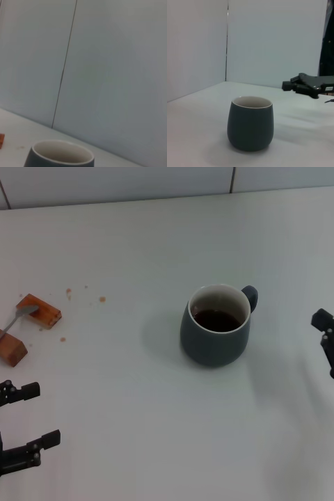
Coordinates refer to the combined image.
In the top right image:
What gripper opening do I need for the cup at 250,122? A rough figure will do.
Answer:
About 9 cm.
